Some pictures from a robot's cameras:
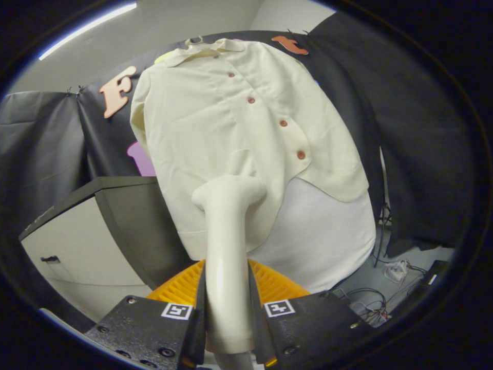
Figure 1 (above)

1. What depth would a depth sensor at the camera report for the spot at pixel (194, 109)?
28.6 cm.
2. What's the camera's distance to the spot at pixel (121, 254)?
14.8 cm.
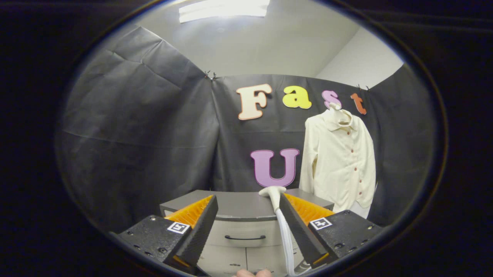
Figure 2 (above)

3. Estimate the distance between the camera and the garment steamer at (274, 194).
37.2 cm.
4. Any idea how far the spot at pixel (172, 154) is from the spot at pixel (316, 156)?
61.6 cm.
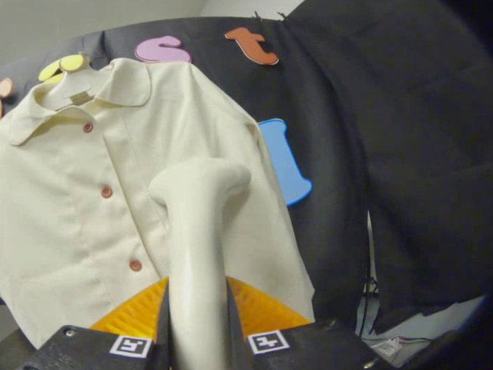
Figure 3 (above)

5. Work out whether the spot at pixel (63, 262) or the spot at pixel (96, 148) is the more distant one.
The spot at pixel (96, 148).
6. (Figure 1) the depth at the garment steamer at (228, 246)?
12.4 cm.
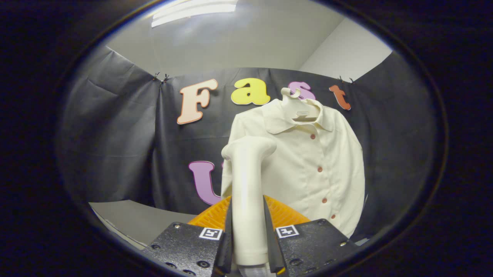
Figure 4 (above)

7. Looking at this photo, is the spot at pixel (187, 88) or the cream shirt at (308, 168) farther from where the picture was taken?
The spot at pixel (187, 88).
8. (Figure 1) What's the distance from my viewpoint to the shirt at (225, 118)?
28.9 cm.
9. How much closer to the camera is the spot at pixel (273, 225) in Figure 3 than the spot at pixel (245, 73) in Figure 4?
51.8 cm.
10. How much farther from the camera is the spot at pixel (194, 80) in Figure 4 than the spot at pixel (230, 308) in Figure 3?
64.3 cm.
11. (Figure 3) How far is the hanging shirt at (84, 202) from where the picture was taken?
20.6 cm.
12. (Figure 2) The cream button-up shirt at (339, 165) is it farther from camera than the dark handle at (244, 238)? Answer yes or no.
Yes.
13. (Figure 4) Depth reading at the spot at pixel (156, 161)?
54.7 cm.
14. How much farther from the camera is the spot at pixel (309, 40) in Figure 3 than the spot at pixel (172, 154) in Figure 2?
39.9 cm.
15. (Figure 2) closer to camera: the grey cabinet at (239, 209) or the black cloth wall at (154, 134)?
The grey cabinet.
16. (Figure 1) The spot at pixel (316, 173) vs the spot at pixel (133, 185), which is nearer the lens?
The spot at pixel (133, 185).
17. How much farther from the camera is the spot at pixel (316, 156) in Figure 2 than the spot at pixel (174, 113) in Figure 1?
16.0 cm.
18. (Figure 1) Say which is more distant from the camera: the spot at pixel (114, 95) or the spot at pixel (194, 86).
The spot at pixel (114, 95).
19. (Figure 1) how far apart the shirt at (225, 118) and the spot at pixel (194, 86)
12.0 cm.
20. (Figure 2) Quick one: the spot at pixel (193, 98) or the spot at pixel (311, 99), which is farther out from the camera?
The spot at pixel (311, 99).
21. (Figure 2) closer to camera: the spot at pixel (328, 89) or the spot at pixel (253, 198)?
The spot at pixel (253, 198).
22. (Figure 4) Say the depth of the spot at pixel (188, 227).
6.0 cm.
